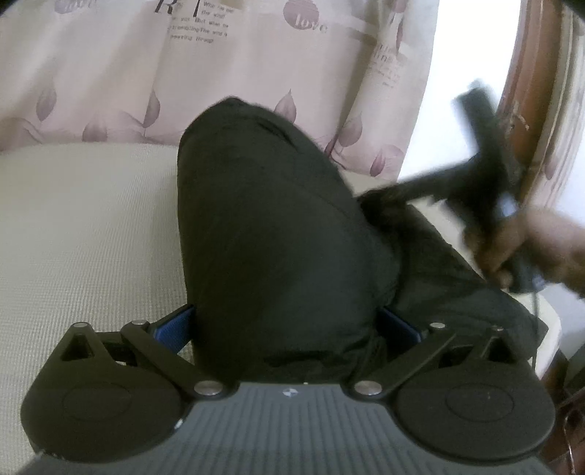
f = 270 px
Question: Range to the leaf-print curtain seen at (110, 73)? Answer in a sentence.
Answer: Measured from the camera, the leaf-print curtain seen at (110, 73) is 14.3 inches away.

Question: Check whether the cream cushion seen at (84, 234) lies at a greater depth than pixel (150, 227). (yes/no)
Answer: No

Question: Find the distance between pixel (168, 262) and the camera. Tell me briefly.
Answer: From the lens, pixel (168, 262) is about 9.1 inches away.

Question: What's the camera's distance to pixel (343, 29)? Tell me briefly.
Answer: The camera depth at pixel (343, 29) is 17.2 inches.

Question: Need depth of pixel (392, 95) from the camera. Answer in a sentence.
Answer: Seen from the camera, pixel (392, 95) lies at a depth of 21.6 inches.

